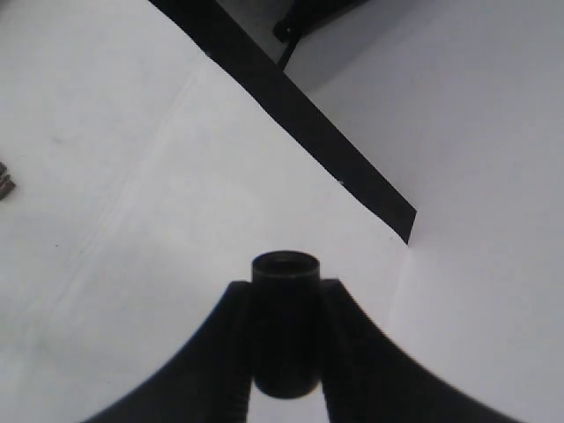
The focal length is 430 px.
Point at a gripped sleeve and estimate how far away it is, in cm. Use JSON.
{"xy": [284, 338], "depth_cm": 11.0}
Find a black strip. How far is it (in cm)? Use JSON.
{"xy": [291, 115], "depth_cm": 50.6}
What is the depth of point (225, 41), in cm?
45.7
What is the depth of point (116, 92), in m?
0.38
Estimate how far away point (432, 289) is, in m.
0.56
